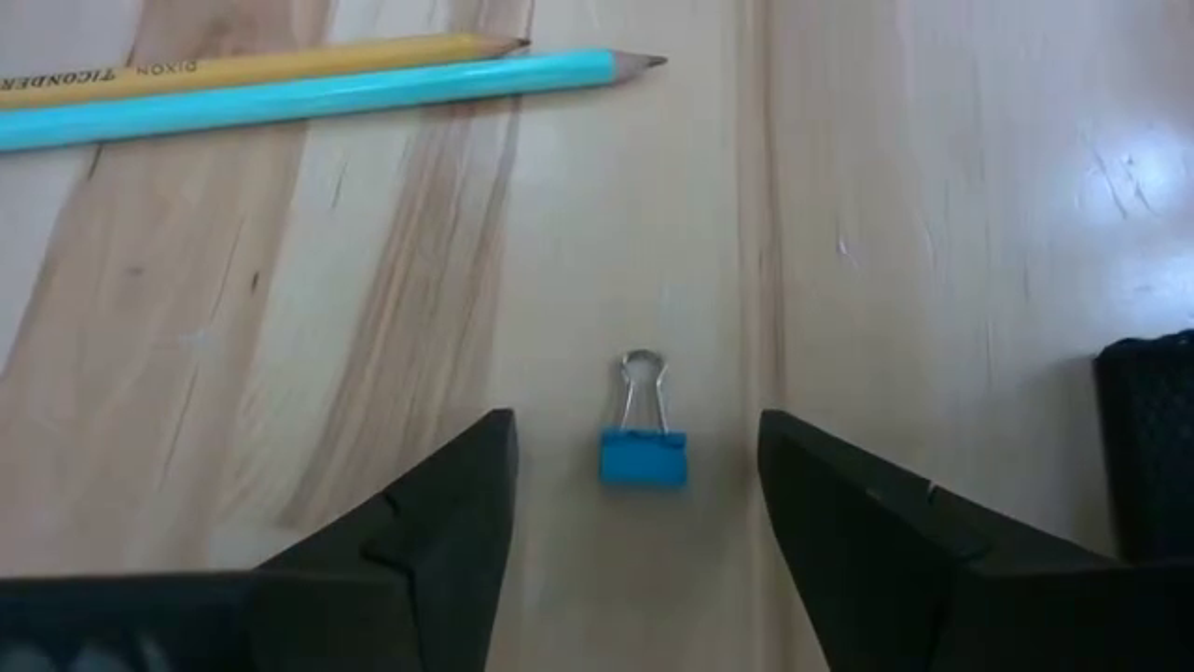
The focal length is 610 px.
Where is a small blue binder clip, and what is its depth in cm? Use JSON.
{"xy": [644, 460], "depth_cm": 10.7}
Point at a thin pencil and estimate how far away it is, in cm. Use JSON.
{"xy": [88, 84], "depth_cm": 12.1}
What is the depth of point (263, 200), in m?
0.121
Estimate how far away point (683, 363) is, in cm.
11.7
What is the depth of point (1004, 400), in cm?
11.9
